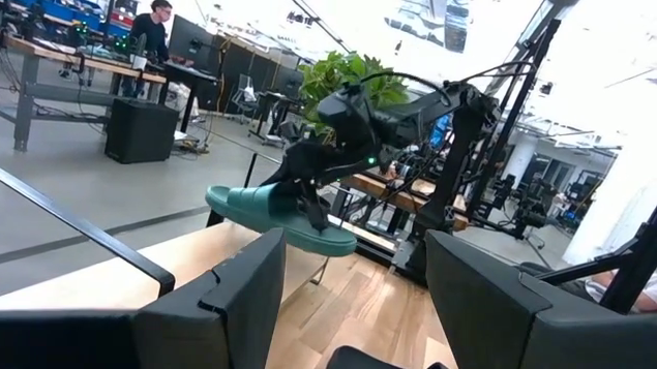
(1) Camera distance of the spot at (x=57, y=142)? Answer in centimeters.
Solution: Around 349.4 cm.
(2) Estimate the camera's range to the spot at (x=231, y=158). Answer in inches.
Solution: Roughly 203.7 in from the viewpoint.
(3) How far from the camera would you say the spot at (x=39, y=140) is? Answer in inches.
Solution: Roughly 133.5 in from the viewpoint.
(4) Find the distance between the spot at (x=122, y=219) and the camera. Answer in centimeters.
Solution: Roughly 249.3 cm from the viewpoint.
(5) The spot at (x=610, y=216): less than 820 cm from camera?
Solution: yes
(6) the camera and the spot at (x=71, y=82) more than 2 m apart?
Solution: yes
